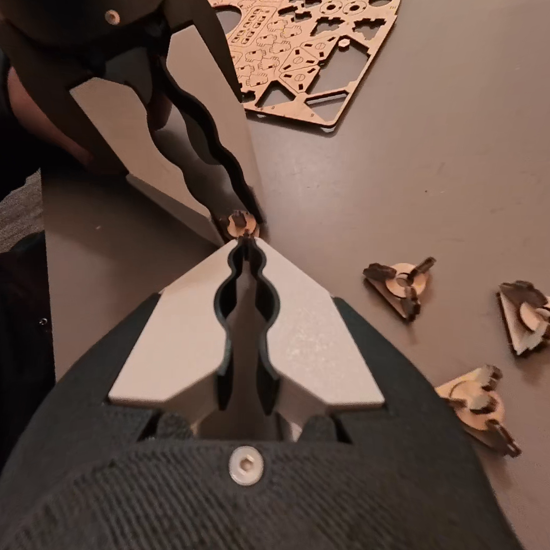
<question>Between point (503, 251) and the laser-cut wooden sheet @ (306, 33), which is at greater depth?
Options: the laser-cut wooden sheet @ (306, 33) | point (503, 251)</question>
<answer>the laser-cut wooden sheet @ (306, 33)</answer>
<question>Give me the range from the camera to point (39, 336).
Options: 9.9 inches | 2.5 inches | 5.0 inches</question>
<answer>9.9 inches</answer>
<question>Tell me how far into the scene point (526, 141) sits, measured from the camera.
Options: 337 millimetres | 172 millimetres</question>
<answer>172 millimetres</answer>
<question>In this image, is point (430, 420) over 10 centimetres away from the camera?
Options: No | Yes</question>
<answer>No</answer>
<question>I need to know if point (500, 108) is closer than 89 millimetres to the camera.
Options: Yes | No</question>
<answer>No</answer>
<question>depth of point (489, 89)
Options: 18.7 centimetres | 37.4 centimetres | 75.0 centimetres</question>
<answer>18.7 centimetres</answer>
